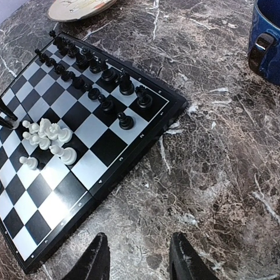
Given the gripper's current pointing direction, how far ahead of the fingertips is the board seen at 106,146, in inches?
5.0 inches from the fingertips.
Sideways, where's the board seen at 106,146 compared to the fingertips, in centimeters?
3.5 centimeters left.
